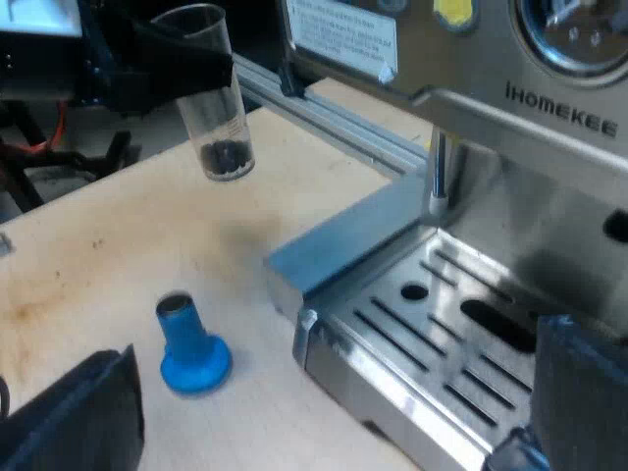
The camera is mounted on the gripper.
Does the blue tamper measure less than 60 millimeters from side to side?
Yes
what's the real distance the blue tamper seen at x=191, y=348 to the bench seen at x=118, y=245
About 196 millimeters
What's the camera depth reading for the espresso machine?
About 196 millimeters
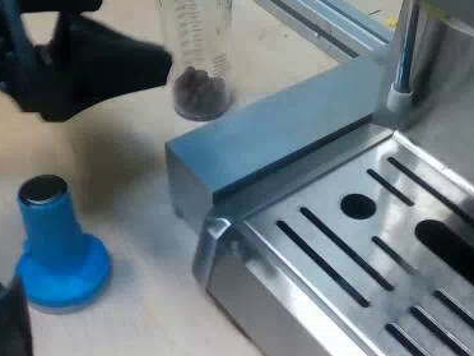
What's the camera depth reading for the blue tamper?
About 404 millimeters
